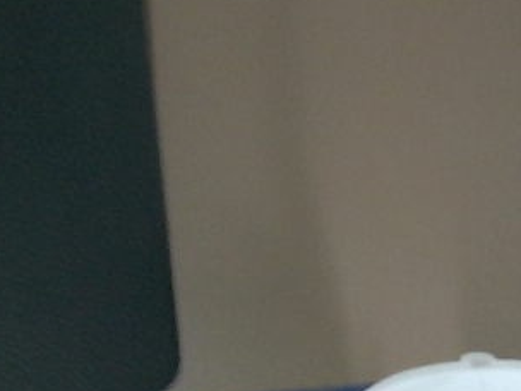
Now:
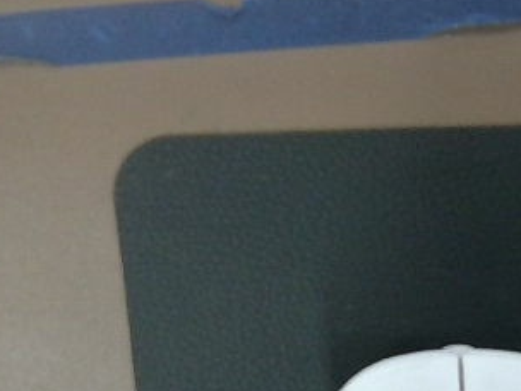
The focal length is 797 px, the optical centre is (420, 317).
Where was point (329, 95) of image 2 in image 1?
out of view
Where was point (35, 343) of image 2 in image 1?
out of view
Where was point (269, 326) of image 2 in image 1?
out of view
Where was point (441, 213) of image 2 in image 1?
out of view
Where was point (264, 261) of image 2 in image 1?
out of view
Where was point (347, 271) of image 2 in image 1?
out of view
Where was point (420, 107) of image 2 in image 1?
out of view
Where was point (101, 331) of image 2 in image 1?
out of view
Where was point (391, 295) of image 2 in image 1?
out of view
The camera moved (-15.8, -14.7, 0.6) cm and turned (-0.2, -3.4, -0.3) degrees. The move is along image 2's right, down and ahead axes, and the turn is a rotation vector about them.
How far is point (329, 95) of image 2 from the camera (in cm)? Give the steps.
Same point in image 1: out of view, so can't triangulate
Depth ≈ 14.8 cm
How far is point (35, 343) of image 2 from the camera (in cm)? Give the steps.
Same point in image 1: out of view, so can't triangulate
Depth ≈ 15.7 cm
